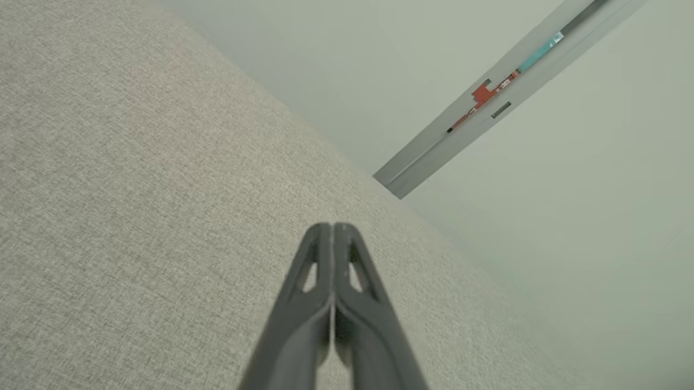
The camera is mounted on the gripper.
depth at the point at <670, 320> ... 95.6 centimeters.
the point at <92, 116> z distance from camera ... 23.2 centimeters.
the point at <114, 299> or the point at <609, 343> in front ... The point at <114, 299>.
